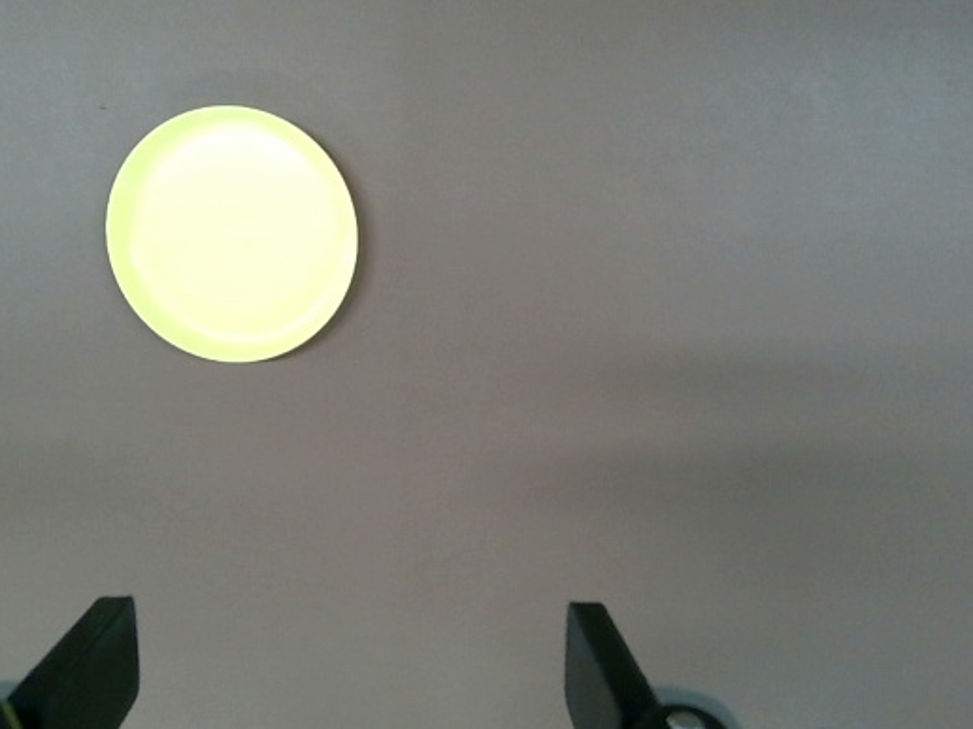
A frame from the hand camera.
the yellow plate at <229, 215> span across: 18.2 cm
